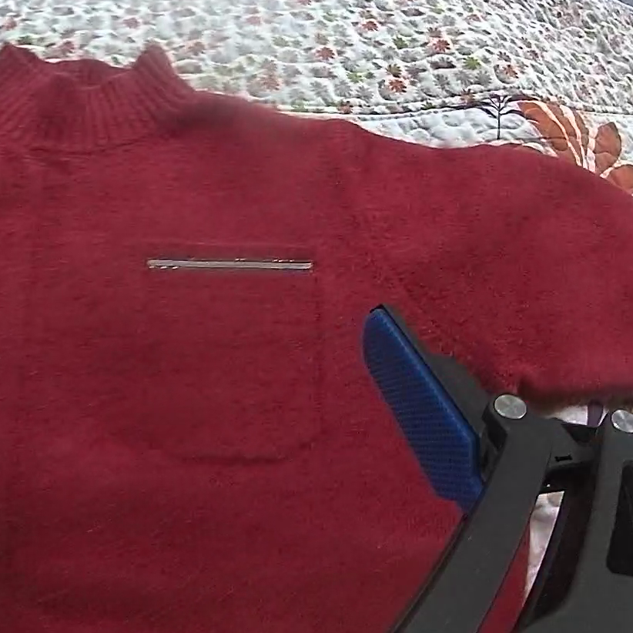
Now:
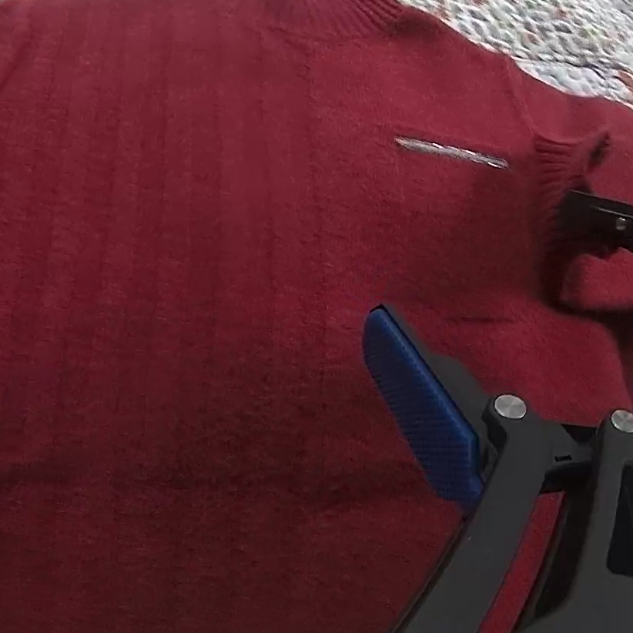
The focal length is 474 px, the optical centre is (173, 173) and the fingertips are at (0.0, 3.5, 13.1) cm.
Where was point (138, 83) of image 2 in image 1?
out of view
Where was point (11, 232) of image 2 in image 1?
out of view
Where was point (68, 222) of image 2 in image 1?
out of view
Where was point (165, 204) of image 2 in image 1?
out of view
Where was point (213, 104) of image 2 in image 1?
out of view
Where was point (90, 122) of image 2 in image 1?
out of view
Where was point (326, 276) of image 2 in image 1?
[48, 408]
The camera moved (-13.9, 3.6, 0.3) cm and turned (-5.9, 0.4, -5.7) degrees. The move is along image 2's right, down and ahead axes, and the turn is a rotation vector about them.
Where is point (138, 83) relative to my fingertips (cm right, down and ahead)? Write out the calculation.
In image 1: out of view, so can't triangulate
Estimated depth ≈ 24.6 cm
Right of the camera = (x − centre x) × depth ÷ focal length = (138 − 173) × 24.6 ÷ 474 = -1.8 cm
Down from the camera = (y − centre y) × depth ÷ focal length = (83 − 173) × 24.6 ÷ 474 = -4.7 cm
From the fingertips = (right, down, depth) − fingertips = (-1.8, -4.7, 24.6) − (0.0, 3.5, 13.1) = (-1.8, -8.2, 11.5) cm
Between the fingers? no
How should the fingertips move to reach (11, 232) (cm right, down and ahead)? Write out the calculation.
In image 1: out of view, so can't triangulate
Estimated depth ≈ 20.0 cm
Right of the camera ≈ -7.2 cm
Down from the camera ≈ 2.6 cm
From the fingertips = (right, down, depth) − fingertips = (-7.2, 2.6, 20.0) − (0.0, 3.5, 13.1) = (-7.2, -0.9, 6.9) cm
Between the fingers? no
